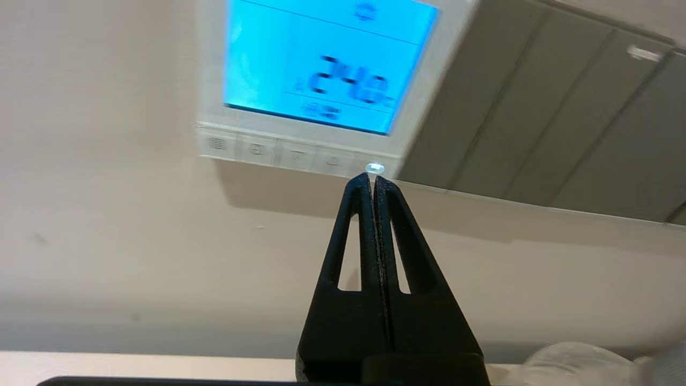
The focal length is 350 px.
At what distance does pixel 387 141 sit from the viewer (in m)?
0.147

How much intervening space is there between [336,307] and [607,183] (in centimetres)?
16.9

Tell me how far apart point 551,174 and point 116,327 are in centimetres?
31.1

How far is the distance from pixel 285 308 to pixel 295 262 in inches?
2.25

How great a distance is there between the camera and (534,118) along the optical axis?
0.482ft

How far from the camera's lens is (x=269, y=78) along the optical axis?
0.409 feet

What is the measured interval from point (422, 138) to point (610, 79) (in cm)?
7.7

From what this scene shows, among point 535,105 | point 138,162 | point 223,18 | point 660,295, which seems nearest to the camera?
point 223,18

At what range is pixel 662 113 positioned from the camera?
15.0cm

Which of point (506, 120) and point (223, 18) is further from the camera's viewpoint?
point (506, 120)

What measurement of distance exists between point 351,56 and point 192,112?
0.074m

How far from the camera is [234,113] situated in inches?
5.22

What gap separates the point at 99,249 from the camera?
203 millimetres

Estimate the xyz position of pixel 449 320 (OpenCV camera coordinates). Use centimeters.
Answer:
(2.3, 2.7, 7.5)

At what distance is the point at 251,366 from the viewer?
0.839 ft

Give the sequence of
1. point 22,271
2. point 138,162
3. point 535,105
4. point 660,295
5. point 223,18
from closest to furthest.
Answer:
point 223,18, point 535,105, point 138,162, point 22,271, point 660,295

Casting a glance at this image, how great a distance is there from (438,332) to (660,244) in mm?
260

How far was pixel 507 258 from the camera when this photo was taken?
239 millimetres

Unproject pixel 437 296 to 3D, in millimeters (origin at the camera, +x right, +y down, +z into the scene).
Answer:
(22, 23, 80)

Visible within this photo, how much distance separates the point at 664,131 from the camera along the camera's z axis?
155mm

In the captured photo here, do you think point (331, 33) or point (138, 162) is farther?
point (138, 162)

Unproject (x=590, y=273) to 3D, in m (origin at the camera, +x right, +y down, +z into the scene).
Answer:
(0.185, 0.057, 0.258)

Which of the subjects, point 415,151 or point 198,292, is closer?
point 415,151
